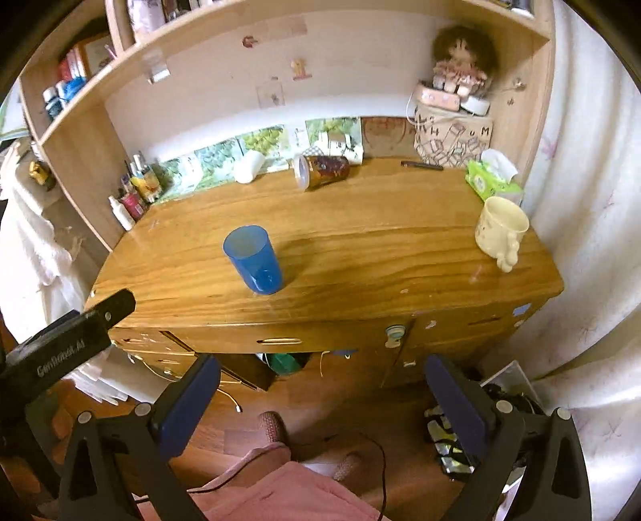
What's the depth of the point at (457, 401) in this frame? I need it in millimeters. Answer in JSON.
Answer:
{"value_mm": 76}
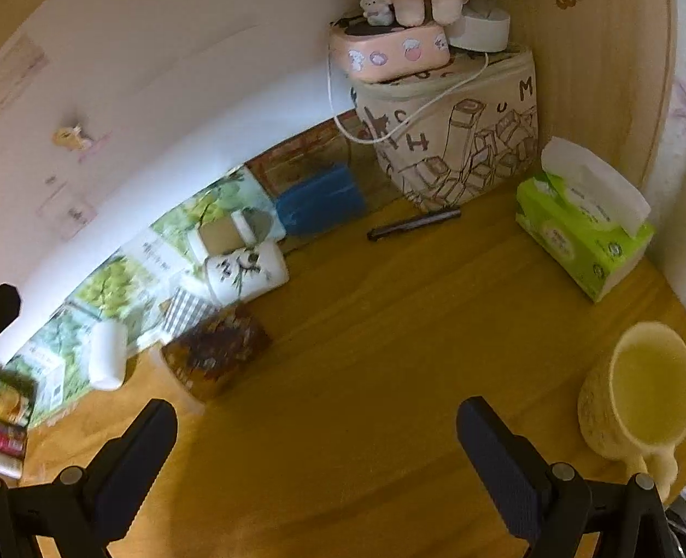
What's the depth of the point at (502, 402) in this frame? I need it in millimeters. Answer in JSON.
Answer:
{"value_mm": 259}
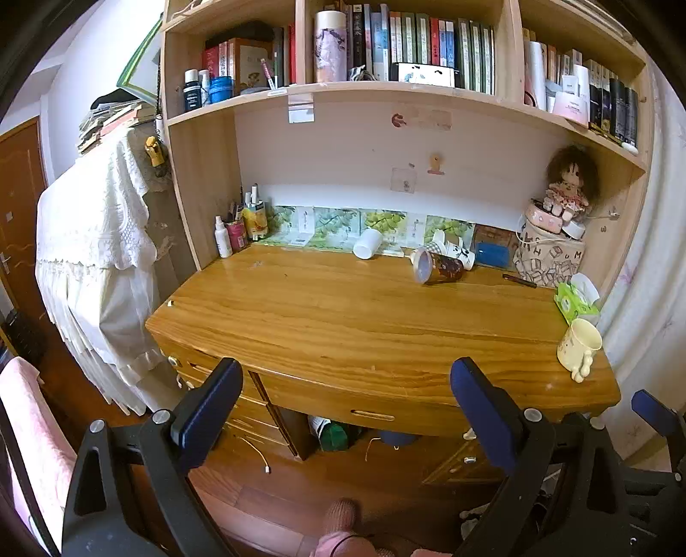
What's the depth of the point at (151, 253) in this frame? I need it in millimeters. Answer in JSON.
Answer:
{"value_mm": 580}
